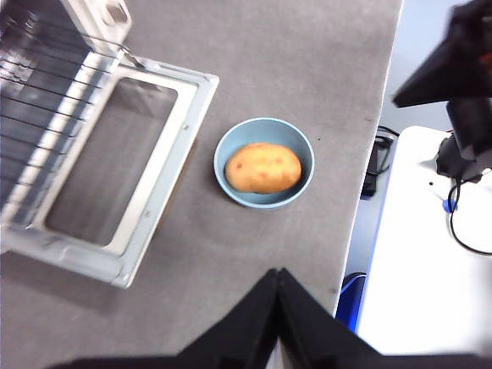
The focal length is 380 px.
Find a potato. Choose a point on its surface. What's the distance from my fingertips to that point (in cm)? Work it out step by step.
Where the fingertips would meet: pixel (280, 296), depth: about 12.3 cm
Potato: pixel (262, 167), depth: about 44.8 cm
Ahead = object depth - fingertip depth = 44.8 - 12.3 = 32.5 cm
Right of the fingertips: about -1.8 cm
Down from the fingertips: about -7.3 cm
Total distance = sqrt(ahead^2 + right^2 + down^2) = sqrt(32.5^2 + (-1.8)^2 + (-7.3)^2) = 33.4 cm
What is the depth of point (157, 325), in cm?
44.6
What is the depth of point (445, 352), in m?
0.44
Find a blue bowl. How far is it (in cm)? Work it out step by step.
Position in the image: (262, 129)
Edges: (213, 162), (313, 162)
Span in pixels = 313 - 213 = 100 px
Actual span: about 11.9 cm
Distance from the camera = focal length * actual span / span in pixels = 380 * 11.9 / 100 = 45.2 cm
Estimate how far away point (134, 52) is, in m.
0.56
